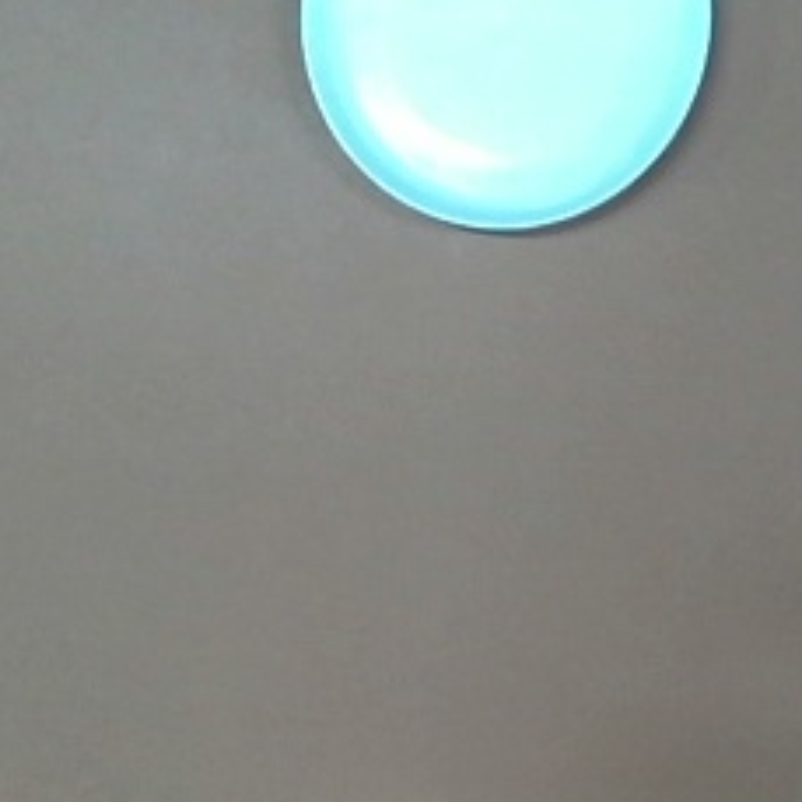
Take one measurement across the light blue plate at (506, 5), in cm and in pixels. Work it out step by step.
Real size: about 18.4 cm
Edge pixels: (302, 17), (709, 17)
Size in the image = 709 - 302 = 407 px
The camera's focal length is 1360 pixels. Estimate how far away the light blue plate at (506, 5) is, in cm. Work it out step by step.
Depth = focal length * real size / size in the image = 1360 * 18.4 / 407 = 61.5 cm
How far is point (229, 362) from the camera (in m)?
0.66
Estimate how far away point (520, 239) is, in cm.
64.1
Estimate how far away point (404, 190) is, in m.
0.63
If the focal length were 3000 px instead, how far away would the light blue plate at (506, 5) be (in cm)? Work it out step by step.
Depth = focal length * real size / size in the image = 3000 * 18.4 / 407 = 135.6 cm
